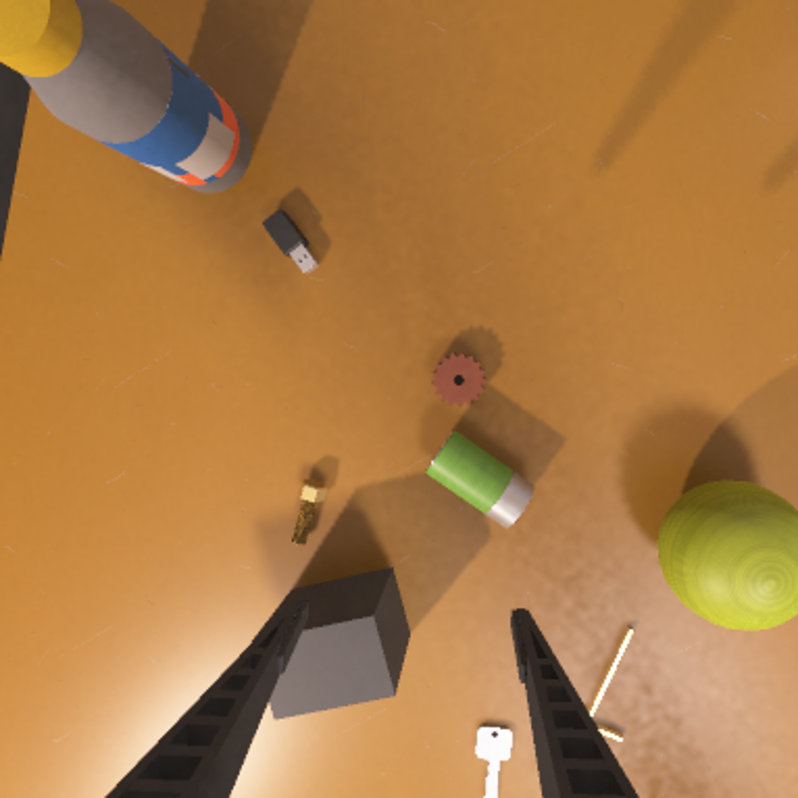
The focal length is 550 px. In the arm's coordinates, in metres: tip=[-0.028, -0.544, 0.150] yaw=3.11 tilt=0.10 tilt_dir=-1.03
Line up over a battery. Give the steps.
Battery: at (480, 480)
Spot straight below the gripper: (440, 499)
Offset right in the picture ≈ 0.020 m
Offset up in the picture ≈ 0.019 m
Picture right, in the arm's axes = (cos(yaw), sin(yaw)) = (cos(3.11), sin(3.11)) = (-1.000, 0.032)
Picture up, in the arm's axes = (-sin(yaw), cos(yaw)) = (-0.032, -1.000)
Move = offset right × picture right + offset up × picture up = 0.020 × (-1.000, 0.032) + 0.019 × (-0.032, -1.000) = (-0.021, -0.018) m
New position = tip + move = (-0.028, -0.544) + (-0.021, -0.018) = (-0.049, -0.562) m
Distance to move = √((-0.021)² + (-0.018)²) = 0.028 m
Lined up to begin with (within 0.02 m)? 0.028 ≥ 0.02, so no
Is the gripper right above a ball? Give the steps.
Ball: at (738, 555)
Spot straight below the gripper: (440, 499)
Offset right in the picture ≈ 0.128 m
Offset up in the picture ≈ 0.002 m
Picture right, in the arm's axes = (cos(yaw), sin(yaw)) = (cos(3.11), sin(3.11)) = (-1.000, 0.032)
Picture up, in the arm's axes = (-sin(yaw), cos(yaw)) = (-0.032, -1.000)
Move = offset right × picture right + offset up × picture up = 0.128 × (-1.000, 0.032) + 0.002 × (-0.032, -1.000) = (-0.128, 0.002) m
New position = tip + move = (-0.028, -0.544) + (-0.128, 0.002) = (-0.156, -0.542) m
Distance to move = √((-0.128)² + 0.002²) = 0.128 m
Lined up (within 0.02 m)? 0.128 ≥ 0.02, so no
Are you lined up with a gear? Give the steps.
Gear: at (455, 388)
Spot straight below the gripper: (440, 499)
Offset right in the picture ≈ 0.006 m
Offset up in the picture ≈ 0.061 m
Picture right, in the arm's axes = (cos(yaw), sin(yaw)) = (cos(3.11), sin(3.11)) = (-1.000, 0.032)
Picture up, in the arm's axes = (-sin(yaw), cos(yaw)) = (-0.032, -1.000)
Move = offset right × picture right + offset up × picture up = 0.006 × (-1.000, 0.032) + 0.061 × (-0.032, -1.000) = (-0.008, -0.061) m
New position = tip + move = (-0.028, -0.544) + (-0.008, -0.061) = (-0.036, -0.605) m
Distance to move = √((-0.008)² + (-0.061)²) = 0.062 m
Lined up (within 0.02 m)? 0.062 ≥ 0.02, so no
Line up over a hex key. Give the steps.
Hex key: at (605, 682)
Spot straight below the gripper: (440, 499)
Offset right in the picture ≈ 0.093 m
Offset up in the picture ≈ -0.095 m
Picture right, in the arm's axes = (cos(yaw), sin(yaw)) = (cos(3.11), sin(3.11)) = (-1.000, 0.032)
Picture up, in the arm's axes = (-sin(yaw), cos(yaw)) = (-0.032, -1.000)
Move = offset right × picture right + offset up × picture up = 0.093 × (-1.000, 0.032) + (-0.095) × (-0.032, -1.000) = (-0.090, 0.098) m
New position = tip + move = (-0.028, -0.544) + (-0.090, 0.098) = (-0.118, -0.446) m
Distance to move = √((-0.090)² + 0.098²) = 0.133 m
Lined up to begin with (within 0.02 m)? 0.133 ≥ 0.02, so no
